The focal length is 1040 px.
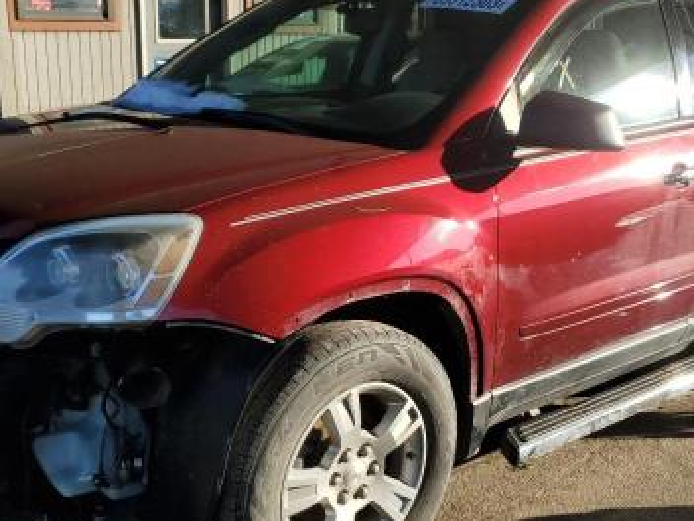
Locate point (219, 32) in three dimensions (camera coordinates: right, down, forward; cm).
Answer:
(-54, -97, 453)

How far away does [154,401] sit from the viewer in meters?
2.60

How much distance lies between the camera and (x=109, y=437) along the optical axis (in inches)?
106

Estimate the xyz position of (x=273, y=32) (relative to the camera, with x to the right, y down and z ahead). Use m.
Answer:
(-0.30, -0.93, 4.37)

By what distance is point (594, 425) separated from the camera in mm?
3675

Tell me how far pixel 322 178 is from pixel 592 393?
1874 mm

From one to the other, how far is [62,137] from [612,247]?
74.7 inches

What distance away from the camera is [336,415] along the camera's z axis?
2927 millimetres

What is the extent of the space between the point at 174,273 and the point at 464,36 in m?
1.51

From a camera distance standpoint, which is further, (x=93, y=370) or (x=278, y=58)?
(x=278, y=58)

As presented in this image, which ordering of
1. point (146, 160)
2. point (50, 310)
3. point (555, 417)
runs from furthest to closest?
point (555, 417) > point (146, 160) > point (50, 310)

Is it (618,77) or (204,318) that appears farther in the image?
(618,77)

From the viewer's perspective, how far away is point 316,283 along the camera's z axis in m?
2.78

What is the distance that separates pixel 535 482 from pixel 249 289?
183 cm

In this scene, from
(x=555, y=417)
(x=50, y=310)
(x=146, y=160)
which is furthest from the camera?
(x=555, y=417)

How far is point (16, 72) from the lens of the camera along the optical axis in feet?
29.5

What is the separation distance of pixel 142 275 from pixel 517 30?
1590 millimetres

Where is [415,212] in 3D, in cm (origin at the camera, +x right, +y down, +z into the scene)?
(20, -14, 301)

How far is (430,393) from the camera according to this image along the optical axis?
3.10 meters

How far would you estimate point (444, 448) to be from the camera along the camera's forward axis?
10.6 ft

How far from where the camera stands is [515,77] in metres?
3.39

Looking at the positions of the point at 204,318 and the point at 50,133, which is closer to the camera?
the point at 204,318

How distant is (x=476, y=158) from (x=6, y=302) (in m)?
1.45
